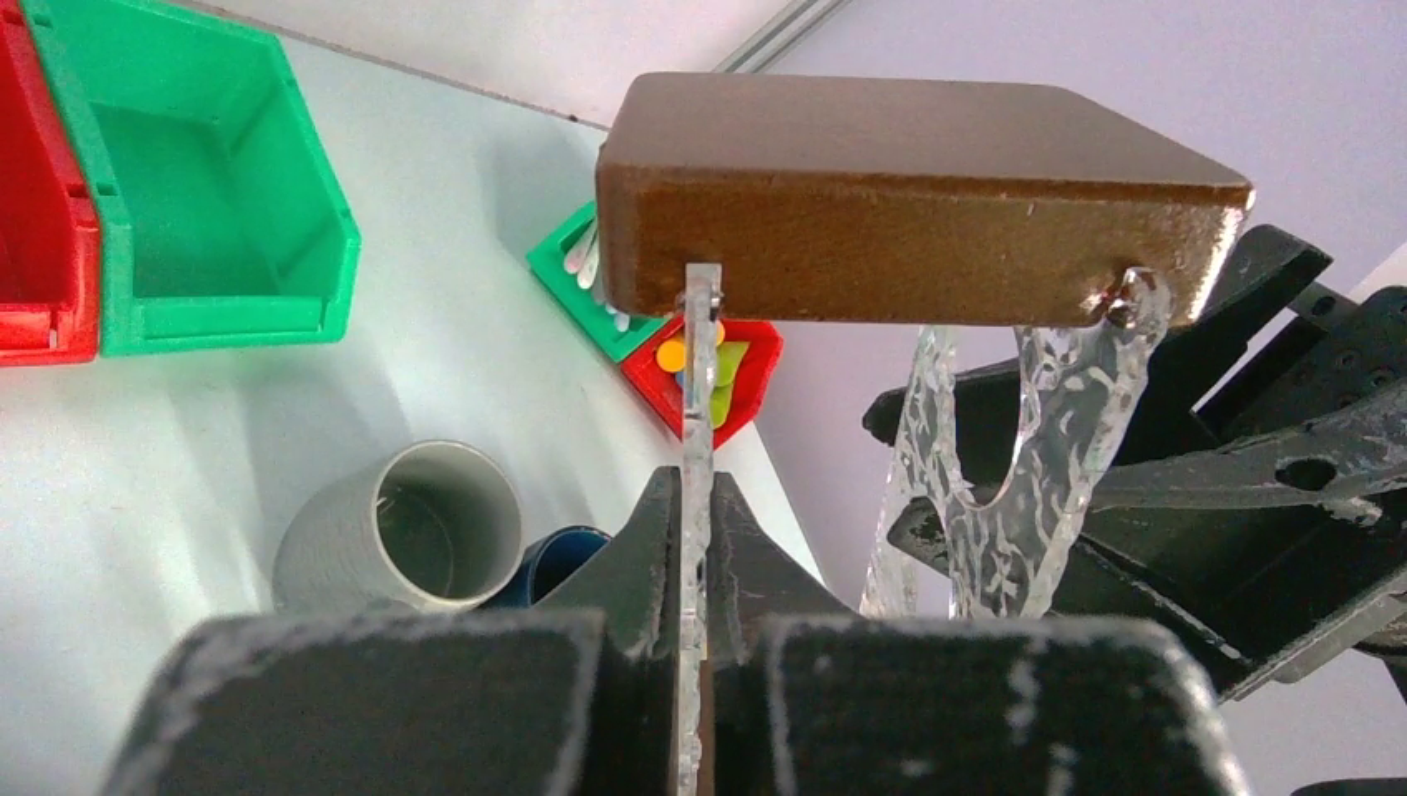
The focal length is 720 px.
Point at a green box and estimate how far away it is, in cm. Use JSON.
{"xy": [231, 239], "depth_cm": 43.2}
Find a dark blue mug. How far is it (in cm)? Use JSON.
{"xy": [564, 548], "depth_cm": 43.6}
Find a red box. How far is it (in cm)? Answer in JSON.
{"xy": [50, 239], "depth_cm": 31.6}
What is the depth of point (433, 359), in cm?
51.5
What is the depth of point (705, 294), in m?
0.095
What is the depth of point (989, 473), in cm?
21.1
